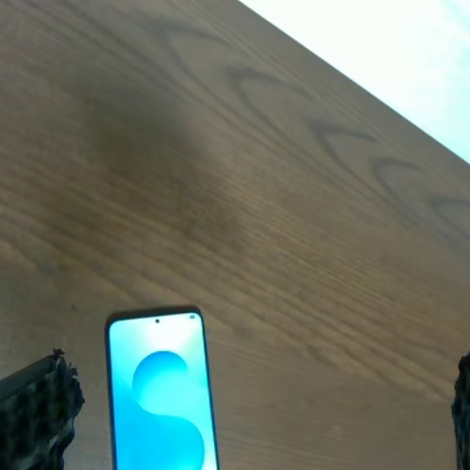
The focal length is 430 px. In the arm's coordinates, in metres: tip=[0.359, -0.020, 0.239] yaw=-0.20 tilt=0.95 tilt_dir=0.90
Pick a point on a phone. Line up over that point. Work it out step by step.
Phone: at (156, 338)
Spot straight below the gripper: (76, 386)
Gap right in the picture ~ 0.050 m
Gap up in the picture ~ 0.036 m
Picture right, in the arm's axes = (cos(yaw), sin(yaw)) = (cos(-0.20), sin(-0.20)) = (0.980, -0.199)
Picture up, in the arm's axes = (-sin(yaw), cos(yaw)) = (0.199, 0.980)
Move = gap right * picture right + gap up * picture up = 0.050 * (0.980, -0.199) + 0.036 * (0.199, 0.980) = (0.056, 0.025) m
New position = tip + move = (0.359, -0.020) + (0.056, 0.025) = (0.415, 0.005) m
Length of the move = sqrt(0.056**2 + 0.025**2) = 0.061 m
Lined up before the move (within 0.02 m)? 0.061 >= 0.02, so no
